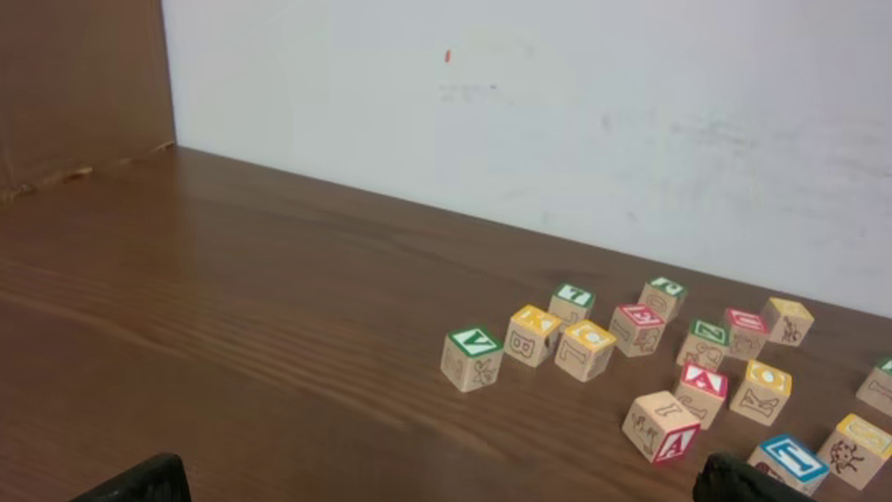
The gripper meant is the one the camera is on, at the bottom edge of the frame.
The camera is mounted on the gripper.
How far do I shift left or right to line up with the block at (766, 389)? Round it.
9 inches to the right
Along the gripper's forward direction, how far do the fingertips have left to the wooden cube at (856, 451)? Round it.
about 7 inches
gripper pushed 18 inches where it points... still short of the block at (766, 389)?
no
